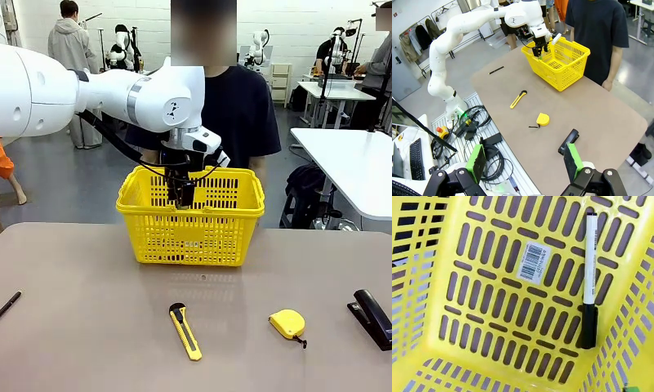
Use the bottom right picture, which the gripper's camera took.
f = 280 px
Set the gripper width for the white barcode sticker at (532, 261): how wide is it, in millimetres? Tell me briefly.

Looks like 24 millimeters.

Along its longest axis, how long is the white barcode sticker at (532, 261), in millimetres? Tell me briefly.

I'd put the white barcode sticker at (532, 261) at 38 millimeters.

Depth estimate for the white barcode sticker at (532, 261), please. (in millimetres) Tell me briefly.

I'd say 268 millimeters.

